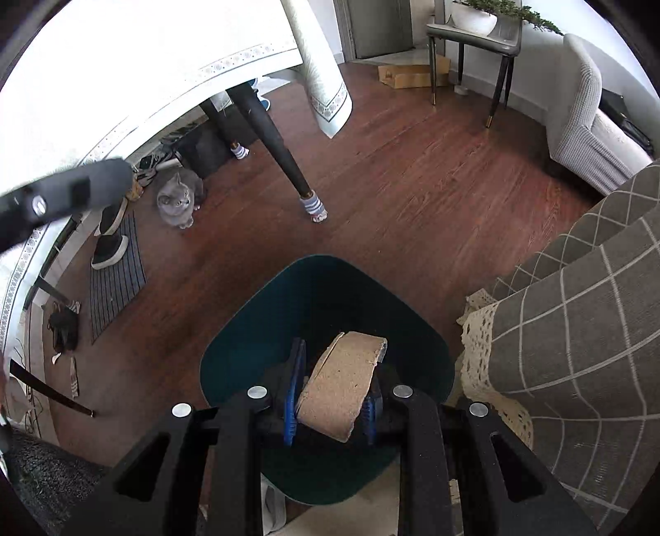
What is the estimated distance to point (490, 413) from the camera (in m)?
0.061

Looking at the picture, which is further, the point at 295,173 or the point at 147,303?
the point at 147,303

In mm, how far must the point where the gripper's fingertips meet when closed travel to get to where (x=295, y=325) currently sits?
253

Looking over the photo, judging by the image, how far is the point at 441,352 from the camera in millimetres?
223

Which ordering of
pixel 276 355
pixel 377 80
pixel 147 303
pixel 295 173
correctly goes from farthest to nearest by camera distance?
1. pixel 377 80
2. pixel 147 303
3. pixel 295 173
4. pixel 276 355

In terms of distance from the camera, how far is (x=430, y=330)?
0.228 m

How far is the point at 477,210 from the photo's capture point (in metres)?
0.617

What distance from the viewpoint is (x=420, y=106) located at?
37.11 inches

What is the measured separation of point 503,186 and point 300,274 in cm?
75.5

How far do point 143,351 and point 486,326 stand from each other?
0.820 m

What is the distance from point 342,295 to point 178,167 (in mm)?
1200

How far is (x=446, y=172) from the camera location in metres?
0.705

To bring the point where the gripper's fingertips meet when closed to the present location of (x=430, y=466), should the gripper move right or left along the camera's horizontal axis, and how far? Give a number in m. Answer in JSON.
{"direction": "right", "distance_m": 0.023}

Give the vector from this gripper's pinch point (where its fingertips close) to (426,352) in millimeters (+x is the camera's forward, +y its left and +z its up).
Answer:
(129, -106, -46)

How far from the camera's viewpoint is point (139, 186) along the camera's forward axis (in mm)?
1006

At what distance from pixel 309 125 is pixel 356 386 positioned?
3.728ft

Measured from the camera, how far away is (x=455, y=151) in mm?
750

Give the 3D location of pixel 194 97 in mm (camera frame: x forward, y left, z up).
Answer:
(234, 178, 238)

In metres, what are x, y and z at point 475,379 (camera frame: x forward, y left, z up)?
(0.143, -0.101, -0.070)

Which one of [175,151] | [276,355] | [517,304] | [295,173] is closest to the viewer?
[517,304]

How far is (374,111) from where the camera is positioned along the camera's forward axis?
0.951m

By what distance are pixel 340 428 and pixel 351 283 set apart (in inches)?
9.21

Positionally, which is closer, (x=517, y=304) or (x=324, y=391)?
(x=324, y=391)

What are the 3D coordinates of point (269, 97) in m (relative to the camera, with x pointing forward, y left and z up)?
(1.267, 0.379, 1.141)

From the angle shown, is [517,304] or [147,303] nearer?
[517,304]

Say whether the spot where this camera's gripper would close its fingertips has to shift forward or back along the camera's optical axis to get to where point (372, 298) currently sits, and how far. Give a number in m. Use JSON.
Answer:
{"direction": "forward", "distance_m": 0.166}

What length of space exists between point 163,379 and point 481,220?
977 millimetres
